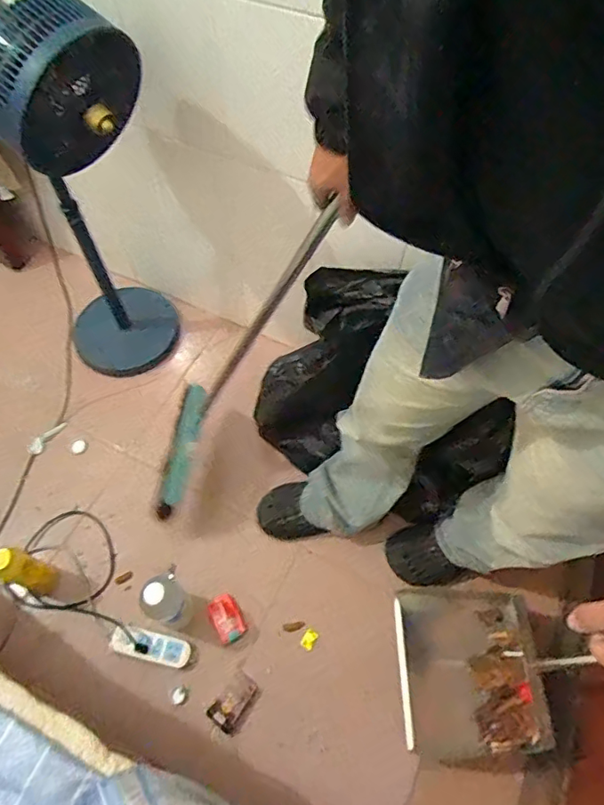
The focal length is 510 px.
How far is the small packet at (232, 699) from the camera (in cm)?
102.8
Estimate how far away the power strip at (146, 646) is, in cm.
107.7
